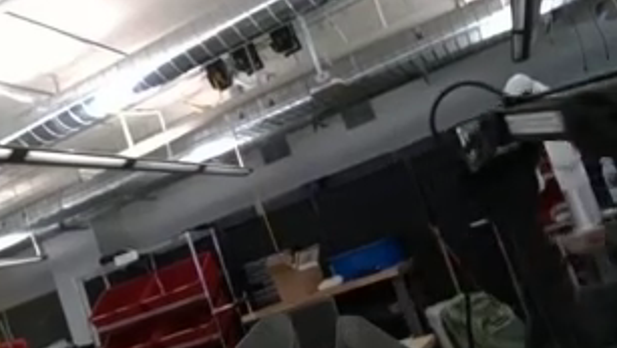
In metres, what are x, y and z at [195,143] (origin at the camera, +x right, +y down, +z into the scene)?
(-0.904, -0.234, 5.185)

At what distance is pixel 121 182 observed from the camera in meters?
5.144

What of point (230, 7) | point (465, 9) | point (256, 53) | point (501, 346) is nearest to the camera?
point (501, 346)

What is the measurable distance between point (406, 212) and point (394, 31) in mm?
1339

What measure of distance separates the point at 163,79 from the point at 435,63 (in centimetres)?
220.2

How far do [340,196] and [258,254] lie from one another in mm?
779

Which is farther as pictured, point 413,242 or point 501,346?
point 413,242

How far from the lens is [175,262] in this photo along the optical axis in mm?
5067

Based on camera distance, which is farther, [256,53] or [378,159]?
[378,159]

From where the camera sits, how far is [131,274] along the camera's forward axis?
16.703 ft

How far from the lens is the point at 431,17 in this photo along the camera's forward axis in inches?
195.79

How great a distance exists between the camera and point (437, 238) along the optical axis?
4.847 meters

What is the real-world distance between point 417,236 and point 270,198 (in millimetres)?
1176

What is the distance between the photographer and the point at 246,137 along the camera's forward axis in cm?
527.0

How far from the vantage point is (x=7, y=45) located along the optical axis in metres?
3.582

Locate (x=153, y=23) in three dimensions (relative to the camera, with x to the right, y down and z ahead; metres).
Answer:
(-0.940, -0.904, 3.962)

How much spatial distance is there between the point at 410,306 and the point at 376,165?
3.599 ft

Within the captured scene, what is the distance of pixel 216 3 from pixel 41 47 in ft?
3.489

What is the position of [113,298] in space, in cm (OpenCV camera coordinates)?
(-154.8, 98.8, 499.1)

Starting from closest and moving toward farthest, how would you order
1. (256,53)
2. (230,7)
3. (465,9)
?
(230,7) → (256,53) → (465,9)

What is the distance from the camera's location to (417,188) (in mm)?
4957

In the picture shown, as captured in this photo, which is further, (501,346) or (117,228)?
(117,228)

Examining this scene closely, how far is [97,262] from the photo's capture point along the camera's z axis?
511.8cm
